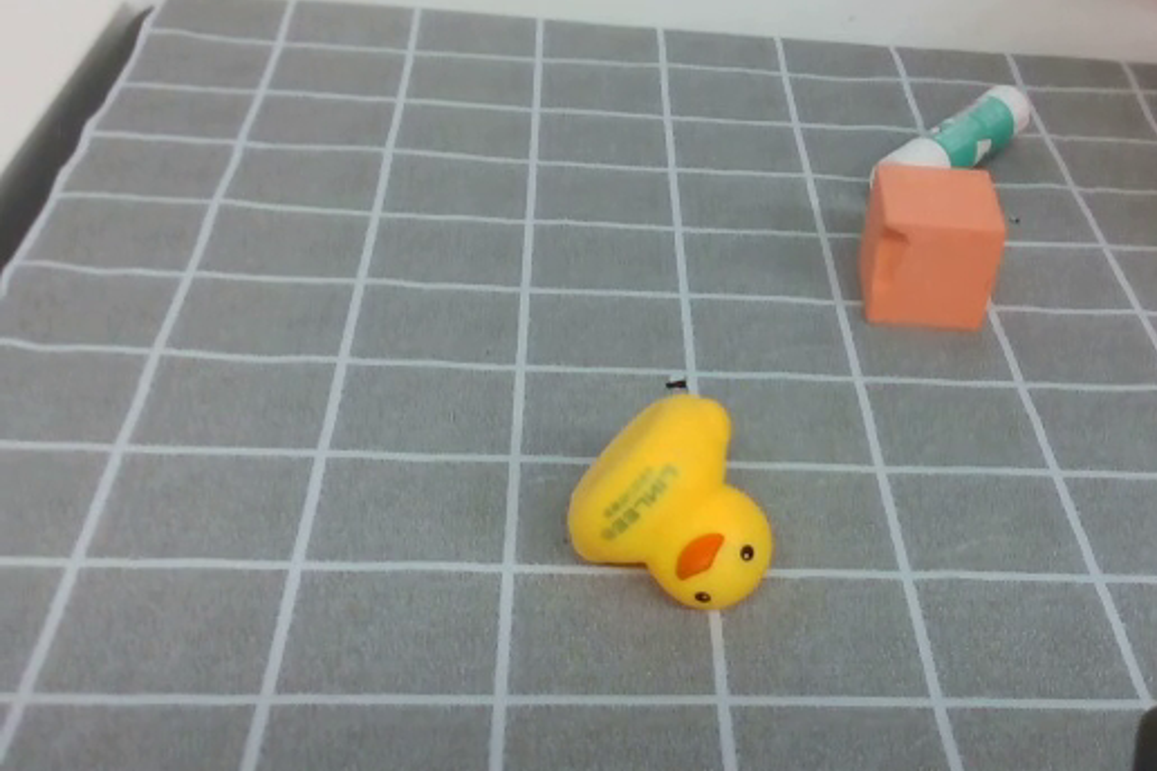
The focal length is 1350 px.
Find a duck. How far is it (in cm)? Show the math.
Location: (655, 505)
Endpoints: (598, 457), (772, 534)
Size in the image = √((772 − 598)² + (534 − 457)²) = 190 px
Physical size ≈ 4.5 cm
Distance = focal length × physical size ÷ size in the image = 1350 × 4.5 ÷ 190 = 32.0 cm
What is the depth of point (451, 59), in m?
0.535
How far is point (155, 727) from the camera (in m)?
0.286
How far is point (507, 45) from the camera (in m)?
0.548
